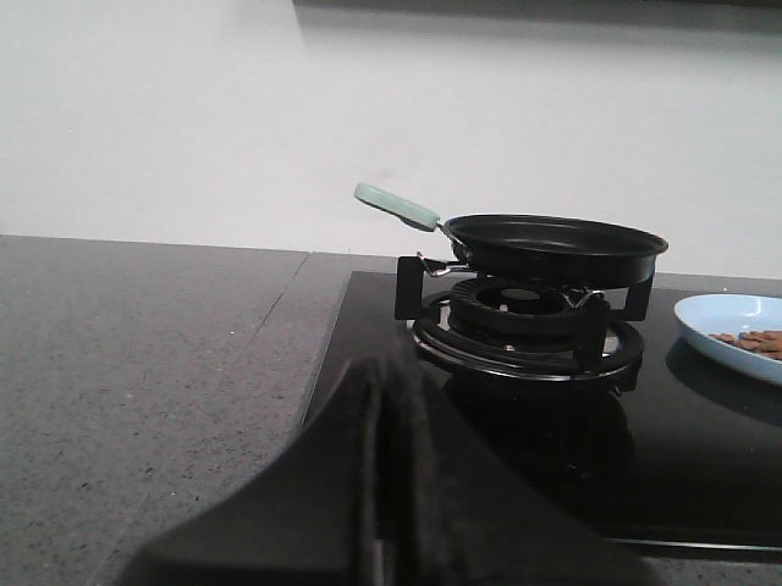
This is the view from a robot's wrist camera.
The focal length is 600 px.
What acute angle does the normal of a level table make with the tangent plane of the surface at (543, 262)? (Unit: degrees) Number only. 15
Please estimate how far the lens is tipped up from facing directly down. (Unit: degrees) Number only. 73
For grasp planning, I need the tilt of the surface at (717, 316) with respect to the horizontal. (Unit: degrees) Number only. 34
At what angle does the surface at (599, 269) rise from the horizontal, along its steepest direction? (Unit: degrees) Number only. 75
